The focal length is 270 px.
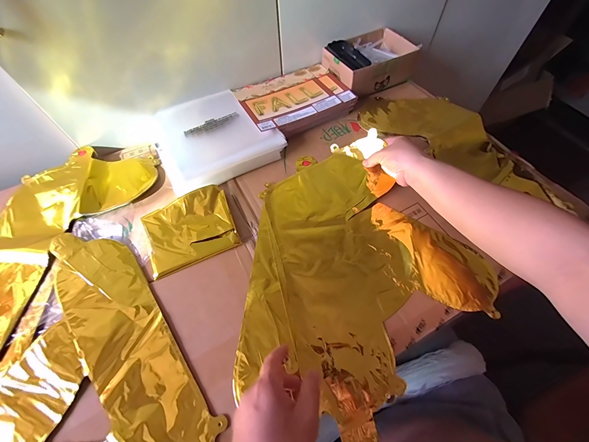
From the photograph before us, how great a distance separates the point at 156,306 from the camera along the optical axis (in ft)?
1.268

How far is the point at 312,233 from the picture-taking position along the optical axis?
44.0cm

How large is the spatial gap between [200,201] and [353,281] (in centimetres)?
28.7

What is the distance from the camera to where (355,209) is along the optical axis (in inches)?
18.11

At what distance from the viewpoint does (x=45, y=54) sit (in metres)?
0.413

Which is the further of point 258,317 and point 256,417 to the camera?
point 258,317

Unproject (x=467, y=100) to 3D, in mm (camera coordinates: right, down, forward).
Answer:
(742, -515, 1143)

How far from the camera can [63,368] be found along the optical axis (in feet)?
1.133

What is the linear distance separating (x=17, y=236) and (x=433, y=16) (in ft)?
3.409

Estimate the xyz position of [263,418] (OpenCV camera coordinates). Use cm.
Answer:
(-2.7, 17.4, 23.4)

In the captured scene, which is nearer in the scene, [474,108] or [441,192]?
[441,192]

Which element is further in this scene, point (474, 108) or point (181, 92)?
point (474, 108)

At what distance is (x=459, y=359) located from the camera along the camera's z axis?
0.527m

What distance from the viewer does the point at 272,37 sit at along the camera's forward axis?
0.570m

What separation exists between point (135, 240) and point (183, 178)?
0.427 feet

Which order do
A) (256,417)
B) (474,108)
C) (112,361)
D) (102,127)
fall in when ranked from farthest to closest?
(474,108)
(102,127)
(112,361)
(256,417)

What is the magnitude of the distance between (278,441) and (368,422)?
14.6 centimetres

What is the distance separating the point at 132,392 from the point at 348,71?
2.200ft

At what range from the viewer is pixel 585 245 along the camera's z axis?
26.7 centimetres

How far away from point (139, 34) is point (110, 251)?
0.368m

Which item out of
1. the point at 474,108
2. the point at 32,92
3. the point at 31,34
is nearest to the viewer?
the point at 31,34

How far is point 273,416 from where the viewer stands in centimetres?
23.5

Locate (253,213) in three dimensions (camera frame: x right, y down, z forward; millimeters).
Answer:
(-72, -13, 466)
